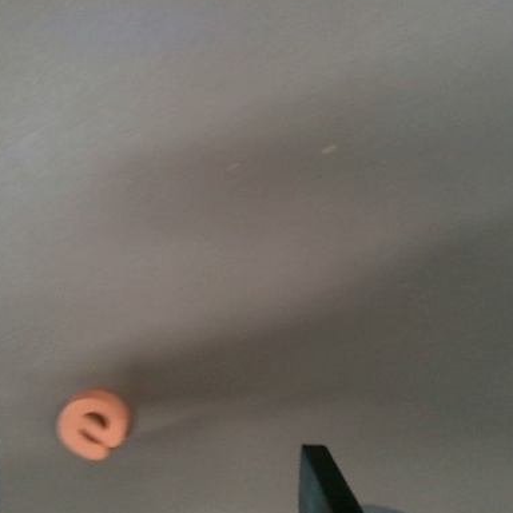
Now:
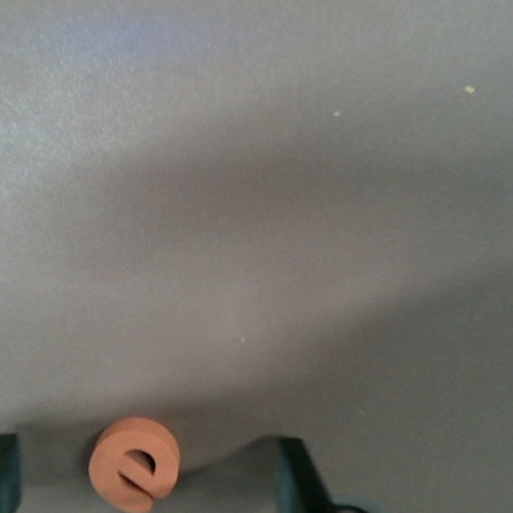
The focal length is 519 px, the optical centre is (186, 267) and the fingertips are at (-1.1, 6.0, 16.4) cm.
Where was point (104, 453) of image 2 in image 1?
[67, 416]
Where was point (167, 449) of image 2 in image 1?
[118, 411]
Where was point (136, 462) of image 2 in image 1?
[92, 422]
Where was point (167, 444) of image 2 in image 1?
[118, 407]
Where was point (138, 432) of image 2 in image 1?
[93, 400]
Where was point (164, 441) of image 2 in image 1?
[116, 406]
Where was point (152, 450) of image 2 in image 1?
[105, 413]
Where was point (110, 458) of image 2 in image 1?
[71, 420]
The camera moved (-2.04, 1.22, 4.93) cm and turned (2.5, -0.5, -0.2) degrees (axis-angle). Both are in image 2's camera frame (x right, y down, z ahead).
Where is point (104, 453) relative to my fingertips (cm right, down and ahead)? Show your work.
In image 1: (67, 416)
Lens distortion: small
Without the rotation = (67, 416) rotated by (-2.5, 0.5, 0.2) degrees = (70, 440)
Disparity in x = 70 - 104 = -34 px
Pixels from centre = 70 - 186 = -116 px
Depth = (focal length × move right - pixels from centre × move ahead) / disparity = (519 × (-2.04) - (-116) × 4.93) / (-34) = (-1058.76 - (-571.88)) / (-34) = -486.88 / (-34) = 14.3 cm
Right of the camera = (x - centre x) × depth / focal length = (104 - 186) × 14.3 / 519 = -2.3 cm
Down from the camera = (y - centre y) × depth / focal length = (453 - 267) × 14.3 / 519 = 5.1 cm
From the fingertips = (right, down, depth) - fingertips = (-2.3, 5.1, 14.3) - (-1.1, 6.0, 16.4) = (-1.2, -0.9, -2.1) cm
Between the fingers? maybe
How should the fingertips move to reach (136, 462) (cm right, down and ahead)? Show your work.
In image 1: (92, 422)
Lens distortion: small
Without the rotation = (92, 422) rotated by (-2.5, 0.5, 0.2) degrees = (95, 446)
Disparity in x = 95 - 136 = -41 px
Pixels from centre = 95 - 186 = -91 px
Depth = (focal length × move right - pixels from centre × move ahead) / disparity = (519 × (-2.04) - (-91) × 4.93) / (-41) = (-1058.76 - (-448.63)) / (-41) = -610.13 / (-41) = 14.9 cm
Right of the camera = (x - centre x) × depth / focal length = (136 - 186) × 14.9 / 519 = -1.4 cm
Down from the camera = (y - centre y) × depth / focal length = (462 - 267) × 14.9 / 519 = 5.6 cm
From the fingertips = (right, down, depth) - fingertips = (-1.4, 5.6, 14.9) - (-1.1, 6.0, 16.4) = (-0.3, -0.4, -1.5) cm
Between the fingers? yes
